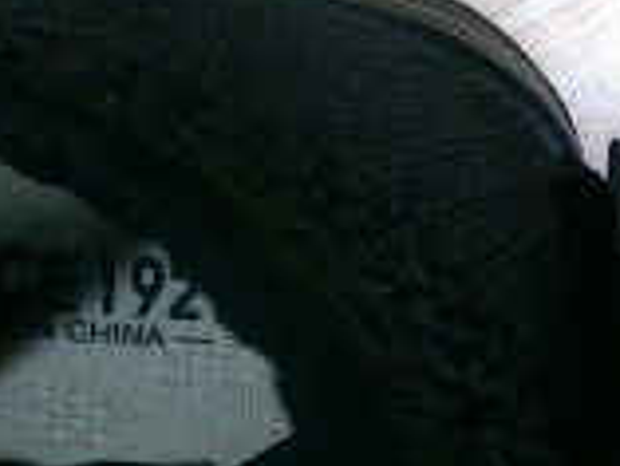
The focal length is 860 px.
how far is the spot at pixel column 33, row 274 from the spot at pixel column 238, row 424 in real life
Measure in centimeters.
The distance is about 3.9 cm.

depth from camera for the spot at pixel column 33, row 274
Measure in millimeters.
136 mm from the camera.

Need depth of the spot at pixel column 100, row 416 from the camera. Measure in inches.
The camera is 5.7 in from the spot at pixel column 100, row 416.

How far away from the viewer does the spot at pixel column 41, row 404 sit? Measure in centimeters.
It's about 14.5 cm away.

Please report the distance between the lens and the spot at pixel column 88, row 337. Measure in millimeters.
Looks like 140 mm.

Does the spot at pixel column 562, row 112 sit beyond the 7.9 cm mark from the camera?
Yes

